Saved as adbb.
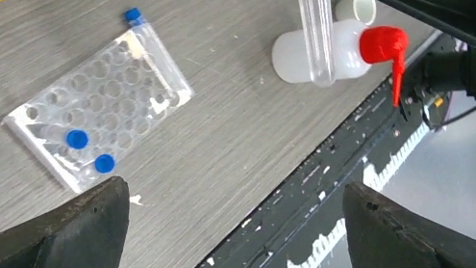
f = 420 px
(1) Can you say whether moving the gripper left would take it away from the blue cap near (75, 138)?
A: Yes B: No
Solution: B
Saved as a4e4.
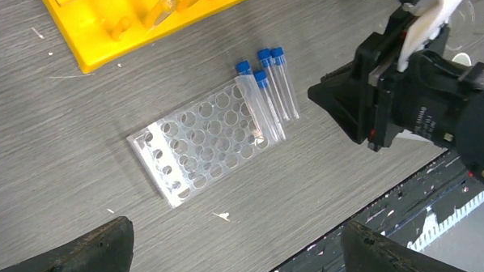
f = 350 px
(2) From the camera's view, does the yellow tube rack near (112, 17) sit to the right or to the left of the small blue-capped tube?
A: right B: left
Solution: B
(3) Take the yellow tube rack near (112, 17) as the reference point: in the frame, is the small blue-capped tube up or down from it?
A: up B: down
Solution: B
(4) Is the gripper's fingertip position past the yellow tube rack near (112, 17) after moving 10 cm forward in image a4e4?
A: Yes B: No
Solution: B
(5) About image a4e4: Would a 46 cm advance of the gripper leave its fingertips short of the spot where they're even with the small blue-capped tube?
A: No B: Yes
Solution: A
